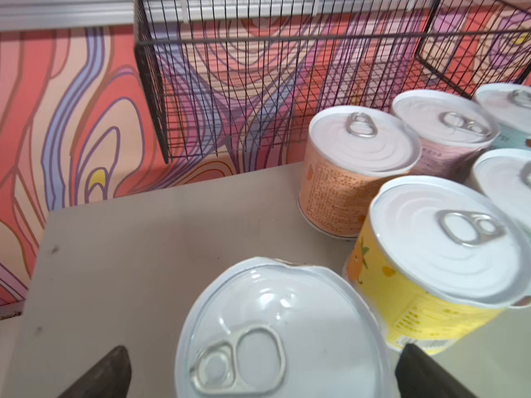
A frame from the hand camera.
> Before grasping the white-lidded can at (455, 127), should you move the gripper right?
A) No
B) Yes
B) Yes
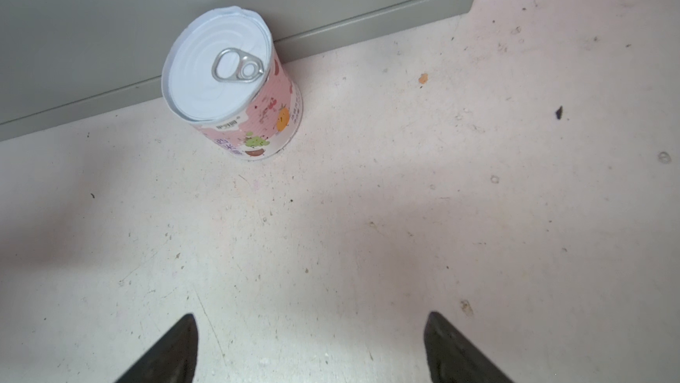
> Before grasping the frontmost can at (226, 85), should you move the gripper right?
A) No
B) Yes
A) No
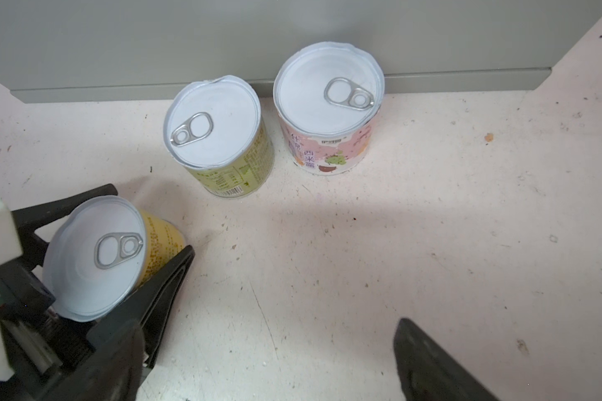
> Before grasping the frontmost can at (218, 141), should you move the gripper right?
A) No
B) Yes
A) No
